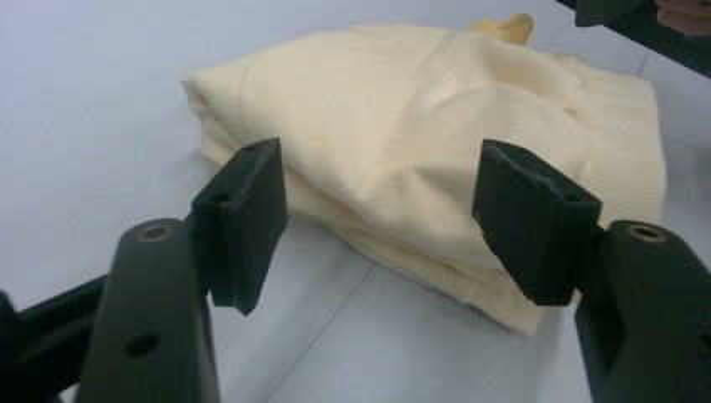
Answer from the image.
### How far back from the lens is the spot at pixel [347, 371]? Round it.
around 15cm

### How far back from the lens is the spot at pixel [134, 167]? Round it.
around 18cm

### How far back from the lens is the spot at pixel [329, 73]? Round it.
around 17cm

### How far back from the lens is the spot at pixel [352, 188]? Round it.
around 15cm

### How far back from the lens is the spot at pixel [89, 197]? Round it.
around 17cm

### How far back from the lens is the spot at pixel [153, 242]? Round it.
around 7cm

